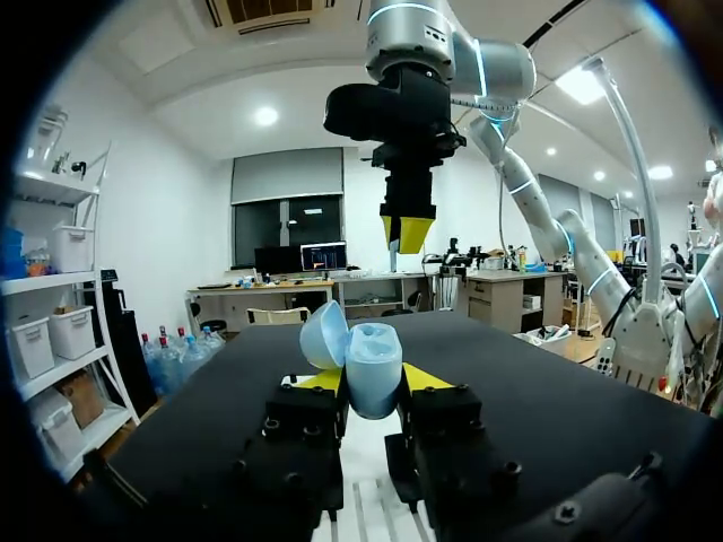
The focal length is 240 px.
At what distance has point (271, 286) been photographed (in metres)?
2.17

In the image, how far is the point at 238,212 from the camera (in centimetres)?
287.3

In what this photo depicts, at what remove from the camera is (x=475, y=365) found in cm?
36.7

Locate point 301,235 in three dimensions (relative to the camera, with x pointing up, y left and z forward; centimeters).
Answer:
(52.9, 94.1, 299.6)

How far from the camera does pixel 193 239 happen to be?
2.23 meters

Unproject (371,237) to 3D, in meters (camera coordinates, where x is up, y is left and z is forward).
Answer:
(0.478, 0.022, 2.964)

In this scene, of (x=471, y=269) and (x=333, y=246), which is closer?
(x=471, y=269)

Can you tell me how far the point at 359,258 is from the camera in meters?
2.95

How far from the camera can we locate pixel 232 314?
104.67 inches

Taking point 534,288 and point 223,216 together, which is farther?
point 223,216

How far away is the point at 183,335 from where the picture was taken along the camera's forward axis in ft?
4.57

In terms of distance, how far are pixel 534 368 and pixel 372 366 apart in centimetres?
35.6

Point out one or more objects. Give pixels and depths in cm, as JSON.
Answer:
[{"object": "open case", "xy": [359, 359], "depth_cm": 10.8}]

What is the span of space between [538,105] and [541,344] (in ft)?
7.63

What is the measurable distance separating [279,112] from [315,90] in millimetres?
492

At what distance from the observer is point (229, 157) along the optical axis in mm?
2562

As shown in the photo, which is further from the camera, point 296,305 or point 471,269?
point 296,305

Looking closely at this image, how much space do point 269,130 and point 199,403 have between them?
2830 mm
